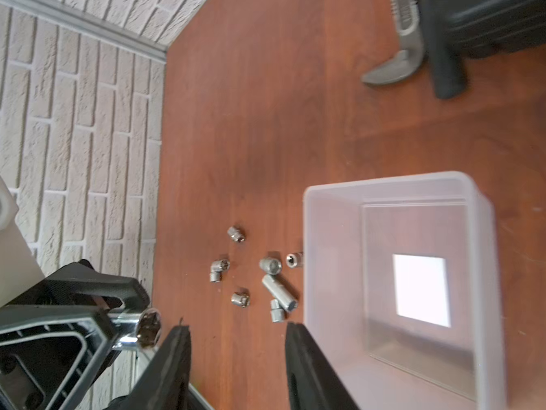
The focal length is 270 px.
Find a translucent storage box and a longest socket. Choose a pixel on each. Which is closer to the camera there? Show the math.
Translucent storage box: at (403, 283), depth ≈ 22.0 cm
Longest socket: at (275, 287), depth ≈ 32.5 cm
Comparison: 22.0 < 32.5
Closer: translucent storage box
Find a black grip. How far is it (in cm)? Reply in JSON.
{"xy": [449, 79], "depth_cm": 20.0}
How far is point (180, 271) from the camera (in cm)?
58.4
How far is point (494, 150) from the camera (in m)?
0.184
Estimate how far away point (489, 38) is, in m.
0.167
